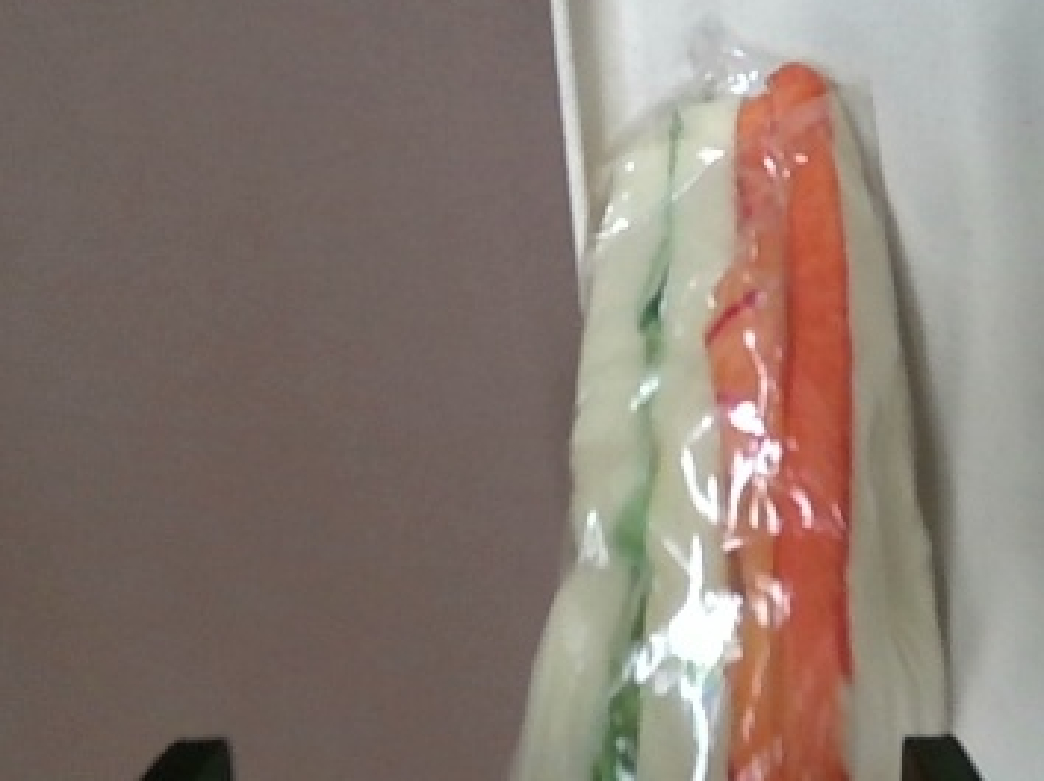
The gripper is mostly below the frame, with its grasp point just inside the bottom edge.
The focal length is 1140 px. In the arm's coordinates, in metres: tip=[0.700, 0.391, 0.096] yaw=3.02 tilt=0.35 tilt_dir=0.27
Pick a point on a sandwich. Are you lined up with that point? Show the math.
Sandwich: at (724, 534)
Spot straight below the gripper: (630, 671)
Error right in the image ≈ 0.012 m
Error up in the image ≈ 0.019 m
Image right, in the arm's axes = (cos(yaw), sin(yaw)) = (cos(3.02), sin(3.02)) = (-0.993, 0.121)
Image up, in the arm's axes = (-sin(yaw), cos(yaw)) = (-0.121, -0.993)
Move = error right × image right + error up × image up = 0.012 × (-0.993, 0.121) + 0.019 × (-0.121, -0.993) = (-0.014, -0.017) m
Target = tip + move = (0.700, 0.391) + (-0.014, -0.017) = (0.686, 0.374) m
Length of the move = √((-0.014)² + (-0.017)²) = 0.022 m
Lined up (within 0.02 m)? 0.022 ≥ 0.02, so no
